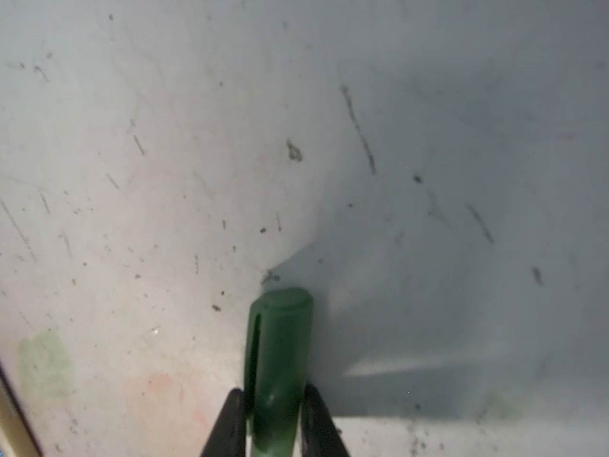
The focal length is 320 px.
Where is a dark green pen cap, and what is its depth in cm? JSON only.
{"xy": [281, 310], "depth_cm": 8.0}
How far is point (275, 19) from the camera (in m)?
0.068
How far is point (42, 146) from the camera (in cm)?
9.8
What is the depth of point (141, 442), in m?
0.128
